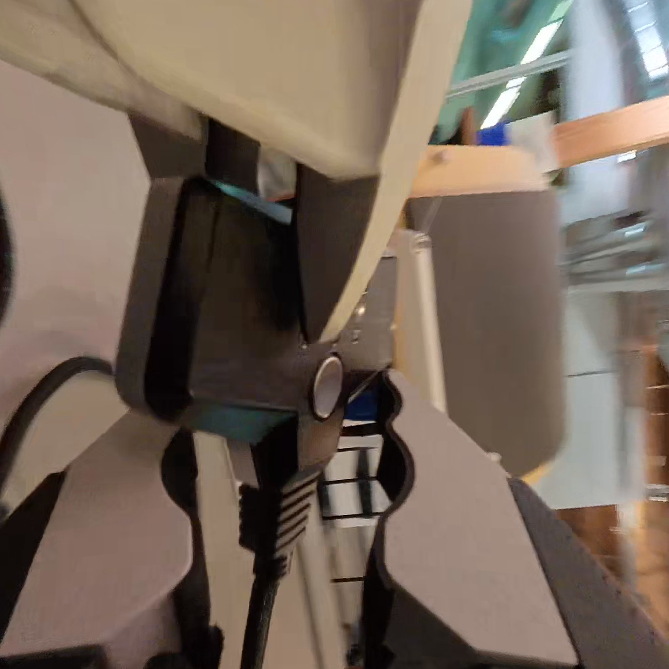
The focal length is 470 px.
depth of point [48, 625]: 0.05 m
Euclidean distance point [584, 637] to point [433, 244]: 0.37 m
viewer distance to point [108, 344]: 0.24 m
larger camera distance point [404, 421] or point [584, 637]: Point [404, 421]
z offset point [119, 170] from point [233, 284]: 0.22 m
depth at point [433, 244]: 0.41 m
